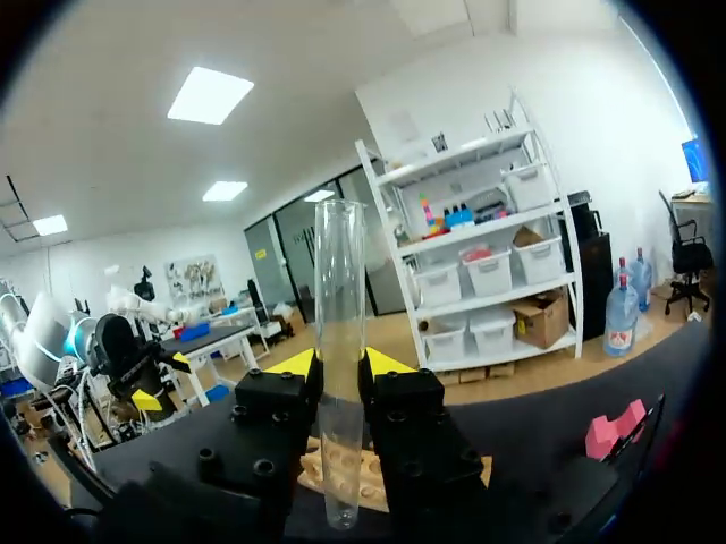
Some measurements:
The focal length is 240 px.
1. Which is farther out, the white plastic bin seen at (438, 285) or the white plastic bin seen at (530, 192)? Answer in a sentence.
I think the white plastic bin seen at (438, 285).
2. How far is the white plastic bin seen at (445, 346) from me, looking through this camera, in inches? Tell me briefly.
Somewhere near 56.5 inches.
